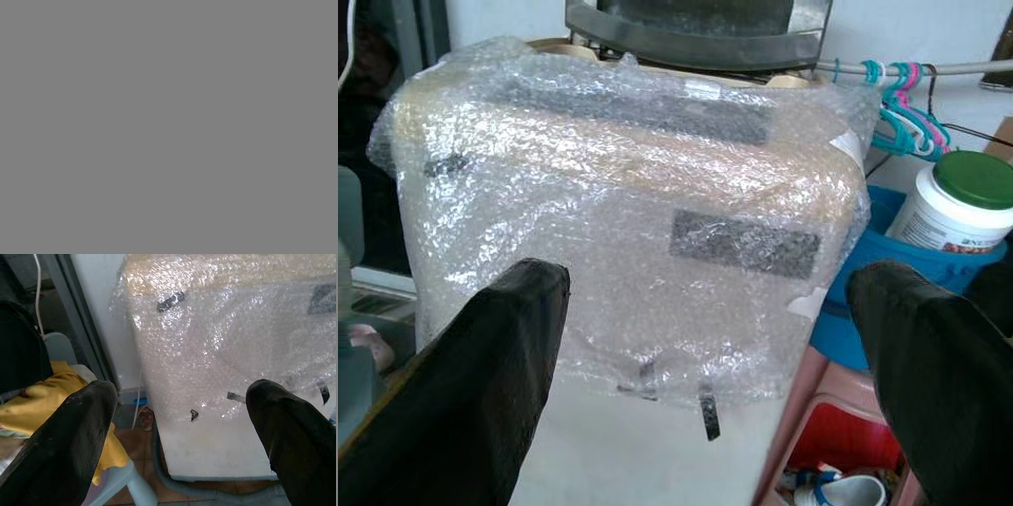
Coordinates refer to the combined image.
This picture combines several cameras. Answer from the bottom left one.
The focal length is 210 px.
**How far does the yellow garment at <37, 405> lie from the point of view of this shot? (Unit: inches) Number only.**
12.9

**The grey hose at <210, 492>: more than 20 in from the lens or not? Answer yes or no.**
Yes.

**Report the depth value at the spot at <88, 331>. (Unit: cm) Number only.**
93.7

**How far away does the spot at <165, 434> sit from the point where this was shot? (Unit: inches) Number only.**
24.8

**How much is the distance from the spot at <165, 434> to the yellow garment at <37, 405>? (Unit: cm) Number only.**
37.9

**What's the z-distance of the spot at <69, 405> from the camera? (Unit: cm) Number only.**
7.0

